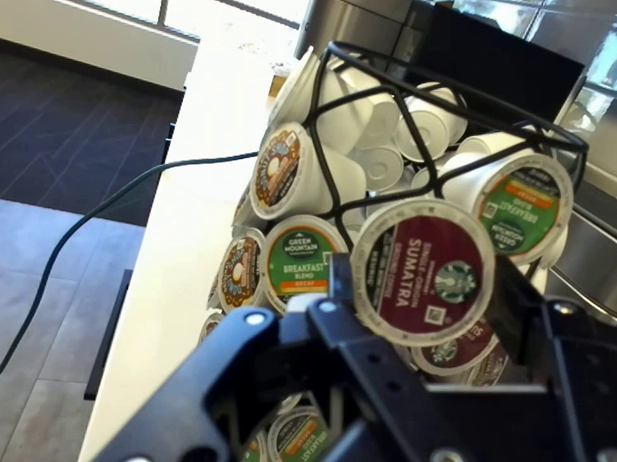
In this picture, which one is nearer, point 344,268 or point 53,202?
point 344,268

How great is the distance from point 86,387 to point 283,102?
1.36 metres

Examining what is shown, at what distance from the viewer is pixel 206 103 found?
1022mm

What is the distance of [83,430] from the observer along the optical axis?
1242mm

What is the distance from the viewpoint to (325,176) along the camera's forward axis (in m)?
0.22

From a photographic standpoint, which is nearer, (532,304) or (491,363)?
(532,304)

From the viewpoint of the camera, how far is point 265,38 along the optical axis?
376.3 cm

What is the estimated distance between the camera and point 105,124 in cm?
304.0

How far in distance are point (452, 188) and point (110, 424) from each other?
273mm

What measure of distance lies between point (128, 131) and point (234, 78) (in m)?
1.99

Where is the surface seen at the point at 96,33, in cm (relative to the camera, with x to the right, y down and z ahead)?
(-155.5, -146.1, 355.6)

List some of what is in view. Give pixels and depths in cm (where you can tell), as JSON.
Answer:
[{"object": "maroon-lidded pod", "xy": [455, 350]}, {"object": "coffee pod", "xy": [422, 273], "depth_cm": 15.3}]

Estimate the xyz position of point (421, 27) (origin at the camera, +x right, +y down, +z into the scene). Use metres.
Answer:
(0.135, -0.242, 0.555)

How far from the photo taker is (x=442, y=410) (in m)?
0.08

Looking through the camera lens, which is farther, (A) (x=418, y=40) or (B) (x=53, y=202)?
(B) (x=53, y=202)

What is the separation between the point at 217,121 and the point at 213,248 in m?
0.46

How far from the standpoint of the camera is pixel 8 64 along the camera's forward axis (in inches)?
134.11

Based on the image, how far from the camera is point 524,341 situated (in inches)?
5.13
